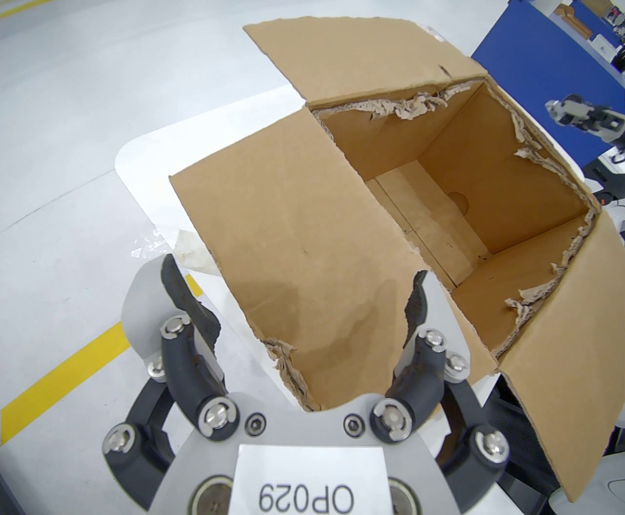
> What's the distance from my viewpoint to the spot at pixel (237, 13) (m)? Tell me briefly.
1.547 m.
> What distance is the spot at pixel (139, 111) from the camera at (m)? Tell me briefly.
I'd estimate 1.107 m.
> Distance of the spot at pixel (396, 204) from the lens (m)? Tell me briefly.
Maybe 0.378 m.
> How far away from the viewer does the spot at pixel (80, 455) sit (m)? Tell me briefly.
I'd say 0.641 m.
